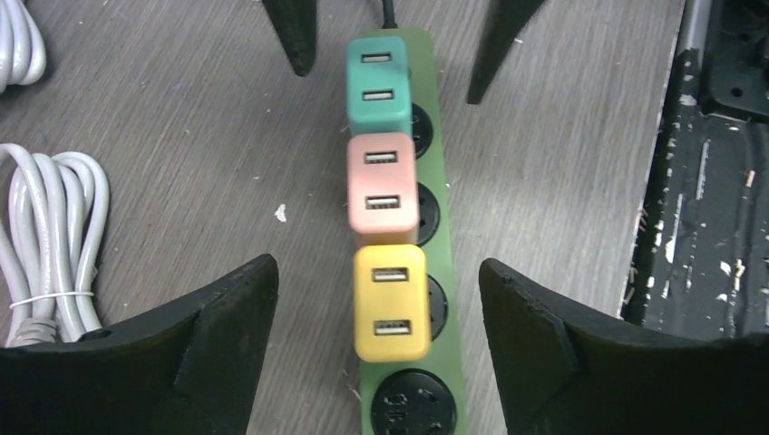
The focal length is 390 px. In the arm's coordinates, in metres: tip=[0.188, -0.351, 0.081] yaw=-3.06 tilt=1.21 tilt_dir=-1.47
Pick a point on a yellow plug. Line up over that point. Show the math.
Yellow plug: pixel (394, 334)
Spot straight below the gripper: (377, 266)
Gap right in the picture: about 0.006 m
Gap up in the picture: about -0.026 m
Picture right, in the arm's axes = (cos(yaw), sin(yaw)) = (cos(-3.06), sin(-3.06)) = (-0.997, -0.082)
Picture up, in the arm's axes = (-sin(yaw), cos(yaw)) = (0.082, -0.997)
Move = gap right * picture right + gap up * picture up = 0.006 * (-0.997, -0.082) + (-0.026) * (0.082, -0.997) = (-0.008, 0.025) m
Goal = tip + move = (0.188, -0.351) + (-0.008, 0.025) = (0.180, -0.326) m
Length of the move = sqrt((-0.008)^2 + 0.025^2) = 0.026 m
Lined up before moving (within 0.02 m)? 0.026 >= 0.02, so no
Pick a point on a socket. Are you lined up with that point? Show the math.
Socket: pixel (412, 407)
Spot straight below the gripper: (377, 266)
Gap right in the picture: about 0.013 m
Gap up in the picture: about -0.053 m
Picture right, in the arm's axes = (cos(yaw), sin(yaw)) = (cos(-3.06), sin(-3.06)) = (-0.997, -0.082)
Picture up, in the arm's axes = (-sin(yaw), cos(yaw)) = (0.082, -0.997)
Move = gap right * picture right + gap up * picture up = 0.013 * (-0.997, -0.082) + (-0.053) * (0.082, -0.997) = (-0.017, 0.052) m
Goal = tip + move = (0.188, -0.351) + (-0.017, 0.052) = (0.171, -0.299) m
Length of the move = sqrt((-0.017)^2 + 0.052^2) = 0.055 m
Lined up (within 0.02 m)? 0.055 >= 0.02, so no
